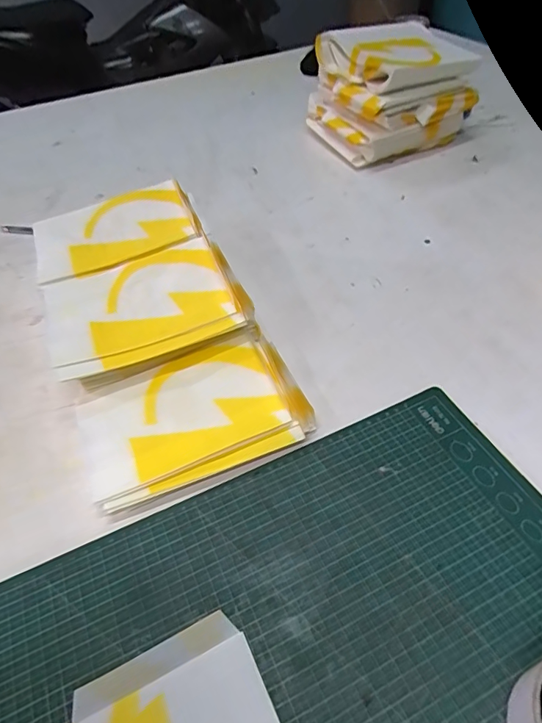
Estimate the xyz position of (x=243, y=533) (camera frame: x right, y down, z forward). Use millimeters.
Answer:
(-22, 135, 369)

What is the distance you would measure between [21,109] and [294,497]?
129.9cm

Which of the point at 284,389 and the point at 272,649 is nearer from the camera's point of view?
the point at 272,649

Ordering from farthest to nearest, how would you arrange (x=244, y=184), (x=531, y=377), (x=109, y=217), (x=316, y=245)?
1. (x=244, y=184)
2. (x=316, y=245)
3. (x=109, y=217)
4. (x=531, y=377)

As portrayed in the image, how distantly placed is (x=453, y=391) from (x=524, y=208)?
1.241ft

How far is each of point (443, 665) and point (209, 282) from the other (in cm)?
37.0

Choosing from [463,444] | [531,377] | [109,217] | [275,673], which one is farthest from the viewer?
[109,217]

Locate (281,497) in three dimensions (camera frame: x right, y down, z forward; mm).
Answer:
(9, 111, 387)

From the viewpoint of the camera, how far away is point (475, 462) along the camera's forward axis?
0.398 meters

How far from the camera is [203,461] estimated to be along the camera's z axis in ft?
1.303

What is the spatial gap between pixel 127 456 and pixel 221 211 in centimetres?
42.6

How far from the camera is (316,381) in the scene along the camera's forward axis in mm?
469

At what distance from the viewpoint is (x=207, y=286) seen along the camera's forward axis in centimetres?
47.9

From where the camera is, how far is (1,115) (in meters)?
1.239

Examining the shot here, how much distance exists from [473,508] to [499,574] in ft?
0.164

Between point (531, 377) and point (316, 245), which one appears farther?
point (316, 245)

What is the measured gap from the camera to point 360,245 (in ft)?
2.053

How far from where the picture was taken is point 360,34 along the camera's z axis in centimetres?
79.3

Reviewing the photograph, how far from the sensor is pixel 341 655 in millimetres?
309

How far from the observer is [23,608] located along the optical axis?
0.344m

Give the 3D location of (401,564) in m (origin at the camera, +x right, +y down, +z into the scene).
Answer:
(0.095, 0.149, 0.345)

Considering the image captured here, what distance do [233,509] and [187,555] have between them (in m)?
0.049

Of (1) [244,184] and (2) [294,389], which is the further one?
(1) [244,184]
